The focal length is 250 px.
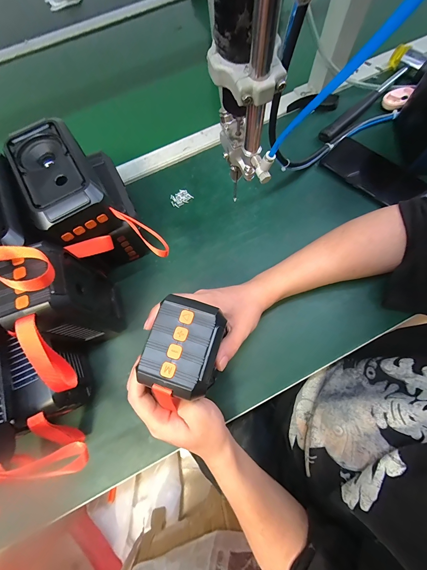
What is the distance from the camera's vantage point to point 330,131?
1.412 ft

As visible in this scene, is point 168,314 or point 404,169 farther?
point 404,169

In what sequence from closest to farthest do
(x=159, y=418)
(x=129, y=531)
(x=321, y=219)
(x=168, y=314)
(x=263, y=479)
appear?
(x=168, y=314) → (x=159, y=418) → (x=263, y=479) → (x=321, y=219) → (x=129, y=531)

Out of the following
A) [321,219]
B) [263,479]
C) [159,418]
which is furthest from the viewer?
[321,219]

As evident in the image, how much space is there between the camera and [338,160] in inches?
16.29

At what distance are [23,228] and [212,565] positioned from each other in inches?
27.38

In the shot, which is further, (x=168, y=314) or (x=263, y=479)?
(x=263, y=479)

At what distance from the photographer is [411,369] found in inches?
11.09

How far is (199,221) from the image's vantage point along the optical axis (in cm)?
39.6

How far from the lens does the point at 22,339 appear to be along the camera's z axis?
0.207 m

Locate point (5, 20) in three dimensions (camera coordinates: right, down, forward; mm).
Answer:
(-512, -651, 618)

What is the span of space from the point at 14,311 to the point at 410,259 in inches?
16.32

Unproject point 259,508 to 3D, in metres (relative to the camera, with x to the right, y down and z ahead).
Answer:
(0.053, 0.256, 0.288)

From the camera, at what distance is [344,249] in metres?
0.311

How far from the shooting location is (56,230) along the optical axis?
0.268m

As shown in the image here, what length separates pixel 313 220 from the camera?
1.307 ft

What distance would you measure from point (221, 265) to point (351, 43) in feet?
1.524

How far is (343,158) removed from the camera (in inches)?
16.35

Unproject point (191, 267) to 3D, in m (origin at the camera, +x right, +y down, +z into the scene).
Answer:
(-0.033, -0.026, 0.378)

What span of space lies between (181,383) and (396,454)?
239 millimetres

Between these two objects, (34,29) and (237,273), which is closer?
(237,273)

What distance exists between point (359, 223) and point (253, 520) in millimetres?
376

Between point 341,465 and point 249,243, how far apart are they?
0.331 metres
